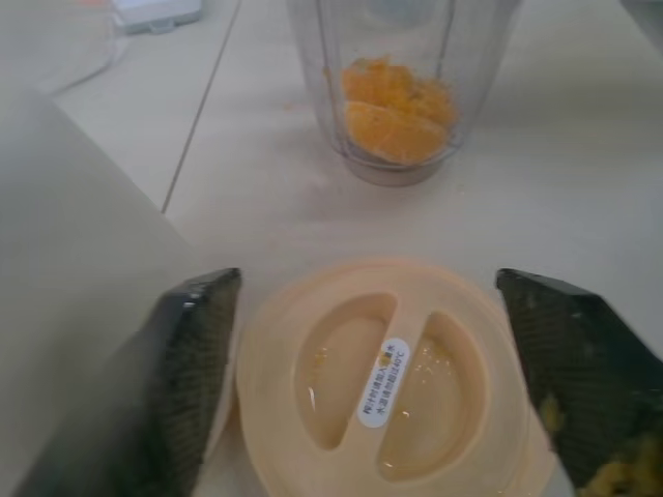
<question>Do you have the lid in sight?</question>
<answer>Yes.</answer>
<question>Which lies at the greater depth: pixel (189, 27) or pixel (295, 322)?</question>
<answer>Pixel (189, 27).</answer>
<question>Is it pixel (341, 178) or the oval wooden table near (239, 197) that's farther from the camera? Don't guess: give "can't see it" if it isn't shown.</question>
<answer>can't see it</answer>
